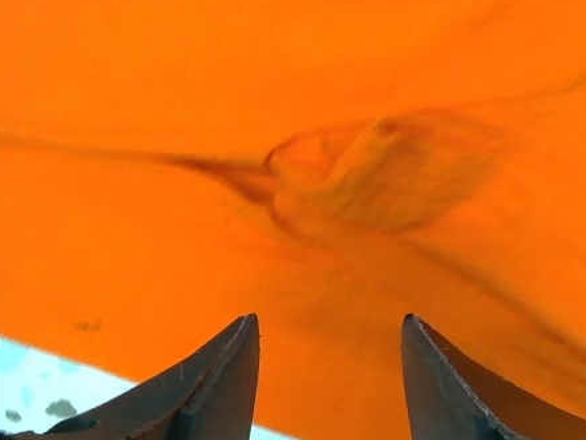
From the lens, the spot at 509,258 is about 8 in away.
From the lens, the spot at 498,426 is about 3 in away.
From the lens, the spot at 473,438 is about 3 in away.
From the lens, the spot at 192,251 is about 9 in away.
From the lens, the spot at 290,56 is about 9 in away.
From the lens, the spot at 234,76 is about 9 in away.
